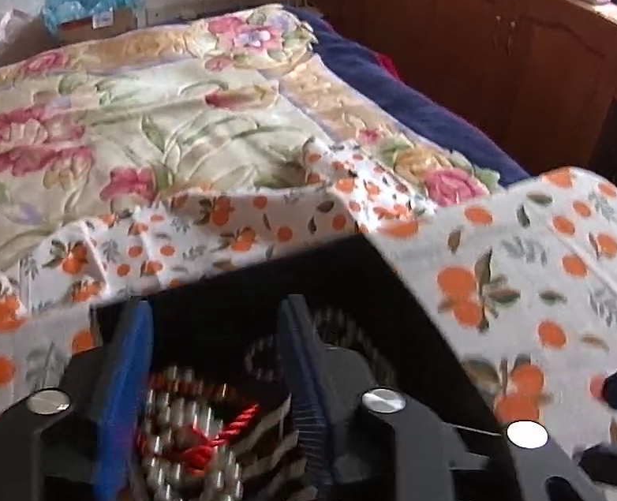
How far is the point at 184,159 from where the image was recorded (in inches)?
31.73

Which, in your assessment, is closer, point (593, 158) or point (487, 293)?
point (487, 293)

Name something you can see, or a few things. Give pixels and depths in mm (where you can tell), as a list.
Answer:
- box (406, 307): 205 mm
- red cord (242, 421)
- pearls (193, 488): 172 mm

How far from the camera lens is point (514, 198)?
34.0cm

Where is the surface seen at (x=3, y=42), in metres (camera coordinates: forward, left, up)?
(1.476, 1.160, 0.793)

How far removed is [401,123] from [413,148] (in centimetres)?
9.4

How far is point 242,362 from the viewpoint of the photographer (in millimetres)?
229

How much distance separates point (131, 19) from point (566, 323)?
1.736 metres

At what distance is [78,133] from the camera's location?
2.763 ft

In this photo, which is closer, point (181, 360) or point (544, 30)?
point (181, 360)

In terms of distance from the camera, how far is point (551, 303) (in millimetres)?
278

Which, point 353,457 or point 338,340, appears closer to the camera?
point 353,457

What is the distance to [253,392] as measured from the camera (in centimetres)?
22.0

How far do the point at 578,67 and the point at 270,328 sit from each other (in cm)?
126.1

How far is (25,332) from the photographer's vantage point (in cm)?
22.3

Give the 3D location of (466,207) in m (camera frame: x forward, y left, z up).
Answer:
(0.329, -0.112, 0.028)

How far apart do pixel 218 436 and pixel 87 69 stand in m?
1.096

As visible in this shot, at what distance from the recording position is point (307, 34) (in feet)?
3.998
